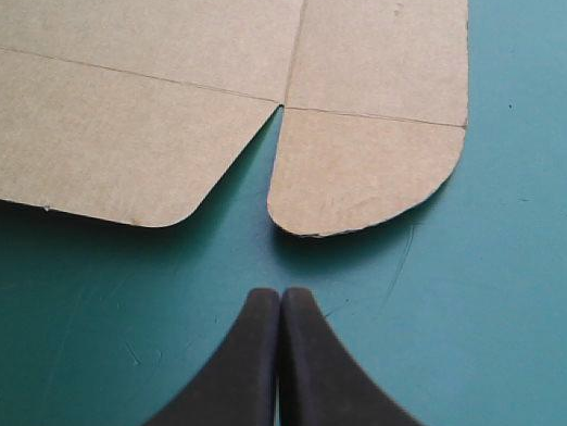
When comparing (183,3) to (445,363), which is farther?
(183,3)

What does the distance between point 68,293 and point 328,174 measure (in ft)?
0.44

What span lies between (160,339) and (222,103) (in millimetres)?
127

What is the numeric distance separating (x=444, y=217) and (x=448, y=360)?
6.6 centimetres

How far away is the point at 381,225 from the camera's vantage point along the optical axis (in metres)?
0.26

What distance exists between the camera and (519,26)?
31.3 centimetres

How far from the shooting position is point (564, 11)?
0.32 m

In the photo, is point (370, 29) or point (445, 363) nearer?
point (445, 363)

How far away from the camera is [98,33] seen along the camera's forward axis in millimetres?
313

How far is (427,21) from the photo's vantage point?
1.036 ft

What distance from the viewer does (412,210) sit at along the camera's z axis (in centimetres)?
26.1

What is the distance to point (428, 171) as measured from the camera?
0.27 meters

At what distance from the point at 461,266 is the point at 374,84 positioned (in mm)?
111

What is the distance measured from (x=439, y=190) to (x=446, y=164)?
1.5 centimetres

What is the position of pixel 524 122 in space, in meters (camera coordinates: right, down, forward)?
(0.125, -0.047, 0.282)

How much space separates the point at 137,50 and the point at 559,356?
26.2 cm

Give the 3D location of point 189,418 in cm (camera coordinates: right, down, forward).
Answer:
(-1.2, 2.7, 7.1)

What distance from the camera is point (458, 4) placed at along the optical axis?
32.1 cm

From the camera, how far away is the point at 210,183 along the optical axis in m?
0.26

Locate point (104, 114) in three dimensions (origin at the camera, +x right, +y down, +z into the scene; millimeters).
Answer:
(-96, -53, 284)
